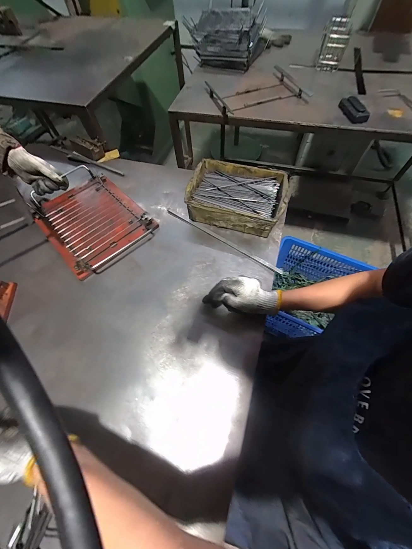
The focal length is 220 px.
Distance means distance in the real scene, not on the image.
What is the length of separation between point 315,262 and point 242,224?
28.48 inches

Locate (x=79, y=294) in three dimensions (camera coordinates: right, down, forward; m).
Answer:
(-0.294, 0.047, 0.509)

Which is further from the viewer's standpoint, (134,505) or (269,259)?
(269,259)

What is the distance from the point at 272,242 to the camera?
56.9 centimetres

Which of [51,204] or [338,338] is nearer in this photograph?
[338,338]

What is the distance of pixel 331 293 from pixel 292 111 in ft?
2.037

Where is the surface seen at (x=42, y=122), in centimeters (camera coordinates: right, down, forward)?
(-136.2, -127.0, 182.1)

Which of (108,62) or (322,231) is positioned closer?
(108,62)

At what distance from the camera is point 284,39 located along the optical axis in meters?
0.936

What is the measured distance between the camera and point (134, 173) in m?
0.722

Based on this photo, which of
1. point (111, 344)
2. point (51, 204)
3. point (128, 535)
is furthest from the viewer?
point (51, 204)

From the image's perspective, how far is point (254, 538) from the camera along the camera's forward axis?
1.377 feet

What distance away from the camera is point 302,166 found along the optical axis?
148.6 cm

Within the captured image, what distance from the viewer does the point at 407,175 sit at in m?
1.524

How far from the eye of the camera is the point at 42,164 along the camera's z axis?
60.6cm

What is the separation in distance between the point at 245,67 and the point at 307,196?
2.870ft

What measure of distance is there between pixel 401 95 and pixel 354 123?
0.739 ft

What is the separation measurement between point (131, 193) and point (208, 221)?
262 mm

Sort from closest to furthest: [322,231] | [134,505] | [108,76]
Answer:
[134,505] → [108,76] → [322,231]

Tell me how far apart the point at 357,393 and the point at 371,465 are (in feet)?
0.233

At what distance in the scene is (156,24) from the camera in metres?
1.023

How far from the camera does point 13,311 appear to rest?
1.674ft

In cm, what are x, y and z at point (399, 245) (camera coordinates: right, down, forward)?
(115.8, -17.1, 130.9)
